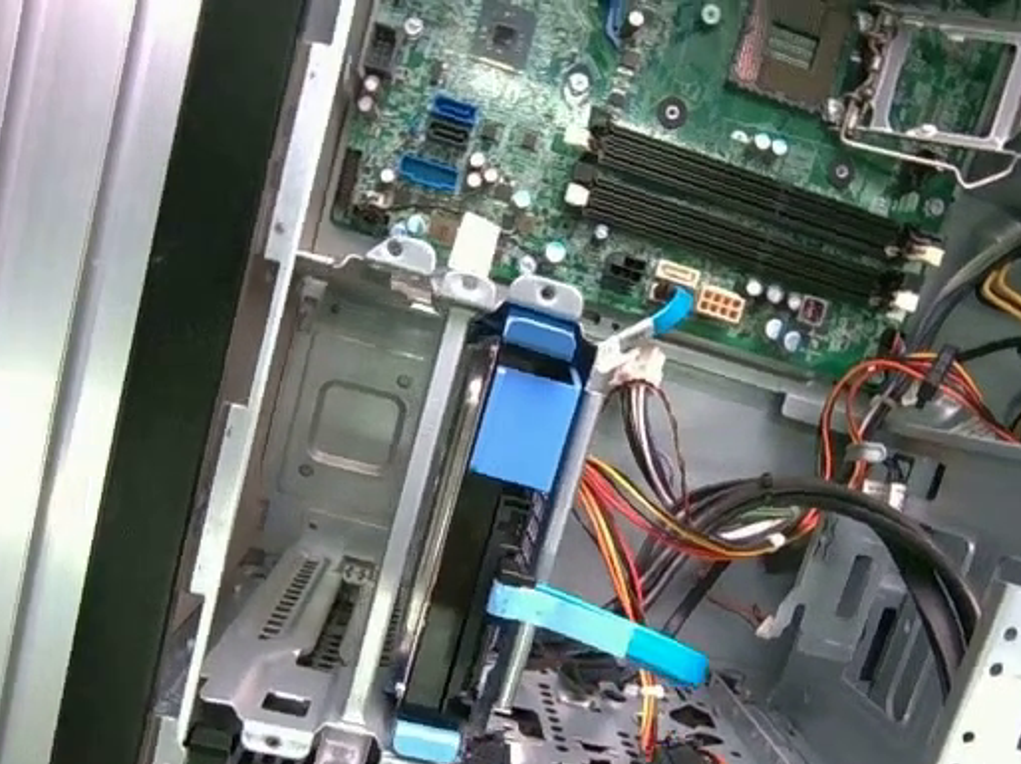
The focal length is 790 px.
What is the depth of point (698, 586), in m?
0.36
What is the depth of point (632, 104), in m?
0.31
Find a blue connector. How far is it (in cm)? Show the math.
Position in the image: (428, 173)
Edges: (397, 165), (456, 182)
Size in the image = √((456 − 397)² + (182 − 165)²) = 61 px
Real size ≈ 2.4 cm
Distance from the camera = focal length × real size / size in the image = 790 × 2.4 / 61 = 31.1 cm
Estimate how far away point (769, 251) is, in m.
0.32
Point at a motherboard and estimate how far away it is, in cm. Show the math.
Position in the image: (648, 147)
Edges: (354, 99), (947, 209)
Size in the image = √((947 − 354)² + (209 − 99)²) = 603 px
Real size ≈ 24.8 cm
Distance from the camera = focal length × real size / size in the image = 790 × 24.8 / 603 = 32.5 cm
